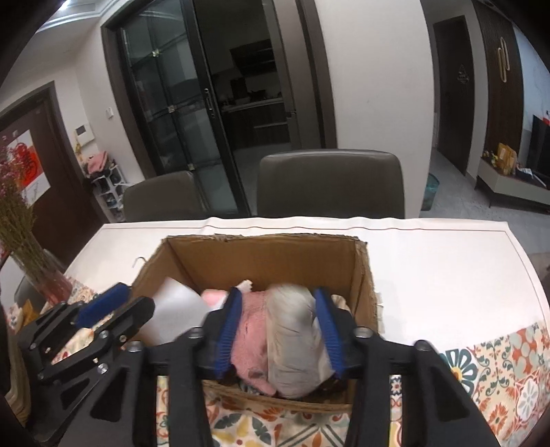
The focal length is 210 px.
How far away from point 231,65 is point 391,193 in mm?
3371

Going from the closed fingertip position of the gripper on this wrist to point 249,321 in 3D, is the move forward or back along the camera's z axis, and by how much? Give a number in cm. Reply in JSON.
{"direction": "forward", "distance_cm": 9.7}

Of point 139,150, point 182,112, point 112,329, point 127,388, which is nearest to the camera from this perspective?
point 127,388

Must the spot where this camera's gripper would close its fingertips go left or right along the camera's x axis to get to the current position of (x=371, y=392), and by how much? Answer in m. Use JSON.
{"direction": "right", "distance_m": 0.027}

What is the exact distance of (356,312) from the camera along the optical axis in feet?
0.637

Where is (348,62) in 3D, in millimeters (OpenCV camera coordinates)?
(357, -883, 759)

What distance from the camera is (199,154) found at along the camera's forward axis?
4.759 ft

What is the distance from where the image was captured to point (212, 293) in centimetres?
26.3

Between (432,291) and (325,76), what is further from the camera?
(325,76)

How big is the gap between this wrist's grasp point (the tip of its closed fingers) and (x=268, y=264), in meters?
0.104

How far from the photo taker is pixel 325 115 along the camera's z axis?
3.280 feet

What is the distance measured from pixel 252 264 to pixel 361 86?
1.107m

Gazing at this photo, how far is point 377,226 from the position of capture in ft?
1.325

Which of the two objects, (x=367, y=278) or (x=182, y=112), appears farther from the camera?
(x=182, y=112)

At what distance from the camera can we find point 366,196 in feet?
1.537

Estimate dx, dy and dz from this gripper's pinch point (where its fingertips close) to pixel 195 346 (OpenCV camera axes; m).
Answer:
(-0.033, 0.006, -0.060)

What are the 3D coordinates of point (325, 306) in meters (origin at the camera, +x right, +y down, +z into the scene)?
(0.024, 0.035, 0.103)

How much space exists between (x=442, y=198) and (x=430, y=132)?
989 mm

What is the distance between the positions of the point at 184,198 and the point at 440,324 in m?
0.672

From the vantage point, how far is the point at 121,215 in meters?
1.581

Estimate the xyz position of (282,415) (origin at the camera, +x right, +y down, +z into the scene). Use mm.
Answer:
(5, 216, 189)

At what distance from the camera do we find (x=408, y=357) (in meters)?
0.064

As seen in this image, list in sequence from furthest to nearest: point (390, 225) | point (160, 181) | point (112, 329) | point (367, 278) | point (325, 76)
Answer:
point (325, 76), point (160, 181), point (390, 225), point (367, 278), point (112, 329)

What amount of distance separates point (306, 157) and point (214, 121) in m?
1.055

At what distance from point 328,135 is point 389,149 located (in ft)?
1.203

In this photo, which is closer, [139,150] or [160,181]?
[160,181]

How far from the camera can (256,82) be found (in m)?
2.744
